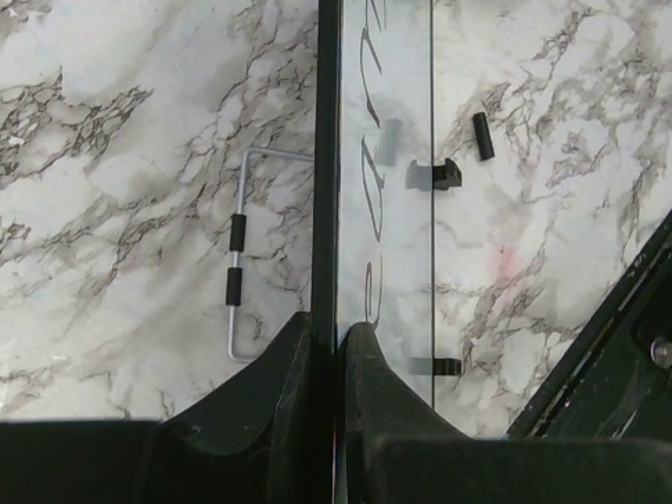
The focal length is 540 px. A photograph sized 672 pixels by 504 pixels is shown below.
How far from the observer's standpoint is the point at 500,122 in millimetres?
481

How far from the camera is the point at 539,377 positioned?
456mm

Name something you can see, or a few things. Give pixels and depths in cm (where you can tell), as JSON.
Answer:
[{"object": "board", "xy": [381, 136]}, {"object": "wire stand", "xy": [236, 261]}, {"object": "black marker cap", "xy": [482, 136], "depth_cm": 46.3}]

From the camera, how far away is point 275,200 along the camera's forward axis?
1.312 ft

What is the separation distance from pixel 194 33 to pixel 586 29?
0.382 metres

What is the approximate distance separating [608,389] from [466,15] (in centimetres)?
36.0

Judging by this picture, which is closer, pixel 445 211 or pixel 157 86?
pixel 157 86

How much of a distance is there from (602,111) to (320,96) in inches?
19.02

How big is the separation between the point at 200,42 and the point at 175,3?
0.032 m

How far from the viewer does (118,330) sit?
35.1 centimetres

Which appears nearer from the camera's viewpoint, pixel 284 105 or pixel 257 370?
pixel 257 370

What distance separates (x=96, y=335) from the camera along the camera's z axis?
1.137 feet

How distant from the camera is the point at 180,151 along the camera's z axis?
382 millimetres

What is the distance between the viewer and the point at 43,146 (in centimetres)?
35.3

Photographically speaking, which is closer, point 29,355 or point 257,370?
point 257,370

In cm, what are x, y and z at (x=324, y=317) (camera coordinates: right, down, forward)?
(-0.2, 1.5, 12.3)

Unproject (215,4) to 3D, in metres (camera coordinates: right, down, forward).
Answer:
(-0.089, -0.183, 0.407)

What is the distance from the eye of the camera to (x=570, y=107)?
0.511 m
